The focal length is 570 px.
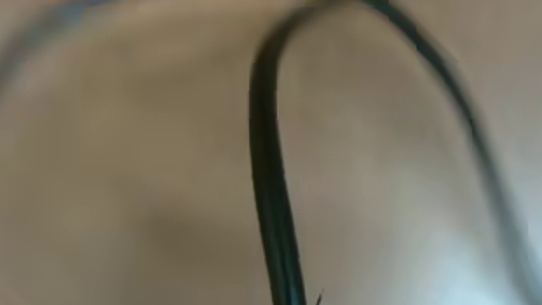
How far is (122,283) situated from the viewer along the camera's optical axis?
21.9 cm

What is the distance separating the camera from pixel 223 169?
22.2 centimetres

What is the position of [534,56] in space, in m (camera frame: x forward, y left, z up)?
(0.213, -0.102, 0.037)

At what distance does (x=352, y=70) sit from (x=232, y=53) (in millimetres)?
49

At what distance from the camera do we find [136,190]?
225mm

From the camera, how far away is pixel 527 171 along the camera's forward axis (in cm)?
20.7

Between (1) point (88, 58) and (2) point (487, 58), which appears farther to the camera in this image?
(1) point (88, 58)

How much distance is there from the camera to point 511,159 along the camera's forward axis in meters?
0.208

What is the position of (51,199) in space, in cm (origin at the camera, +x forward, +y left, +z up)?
(22.9, 8.6, -1.9)

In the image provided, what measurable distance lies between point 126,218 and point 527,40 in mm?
171

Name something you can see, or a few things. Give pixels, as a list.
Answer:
- cable (269, 138)

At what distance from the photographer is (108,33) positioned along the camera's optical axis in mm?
237

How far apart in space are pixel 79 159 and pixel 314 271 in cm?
10.3

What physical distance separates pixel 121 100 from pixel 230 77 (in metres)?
0.045

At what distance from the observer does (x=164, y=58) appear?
0.762 feet

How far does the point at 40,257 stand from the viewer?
0.739 feet

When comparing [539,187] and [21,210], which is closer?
[539,187]
